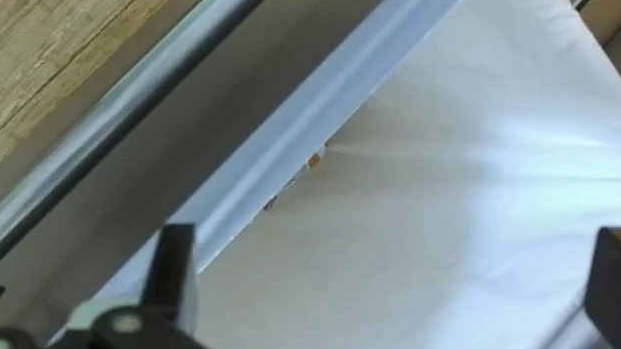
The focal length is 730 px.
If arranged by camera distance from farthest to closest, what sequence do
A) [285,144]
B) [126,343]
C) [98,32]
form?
1. [98,32]
2. [285,144]
3. [126,343]

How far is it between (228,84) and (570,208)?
348 millimetres

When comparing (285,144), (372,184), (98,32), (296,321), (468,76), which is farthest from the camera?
(98,32)

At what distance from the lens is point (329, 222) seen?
0.763 meters

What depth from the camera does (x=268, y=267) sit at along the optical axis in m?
0.784

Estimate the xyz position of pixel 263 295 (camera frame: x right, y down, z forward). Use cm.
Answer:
(-5.0, 12.5, 75.2)

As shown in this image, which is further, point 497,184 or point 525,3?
point 497,184

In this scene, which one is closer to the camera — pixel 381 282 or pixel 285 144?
pixel 285 144

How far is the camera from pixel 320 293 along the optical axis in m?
0.679

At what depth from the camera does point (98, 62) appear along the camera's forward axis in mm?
1013

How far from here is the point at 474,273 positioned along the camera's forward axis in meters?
0.551

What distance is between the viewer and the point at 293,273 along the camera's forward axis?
0.736 meters

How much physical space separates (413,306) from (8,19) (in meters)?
0.698

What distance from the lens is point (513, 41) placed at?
49.1 cm

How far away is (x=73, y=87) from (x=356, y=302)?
576 millimetres

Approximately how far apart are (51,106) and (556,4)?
743 millimetres

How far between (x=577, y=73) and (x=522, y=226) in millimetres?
124

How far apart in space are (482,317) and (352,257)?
185mm

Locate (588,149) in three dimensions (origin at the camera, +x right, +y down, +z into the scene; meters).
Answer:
(0.190, -0.017, 0.519)

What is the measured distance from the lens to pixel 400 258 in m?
0.628

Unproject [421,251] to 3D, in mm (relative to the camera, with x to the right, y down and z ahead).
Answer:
(91, 64, 613)

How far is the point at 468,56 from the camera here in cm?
55.6

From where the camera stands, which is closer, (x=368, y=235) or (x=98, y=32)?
(x=368, y=235)
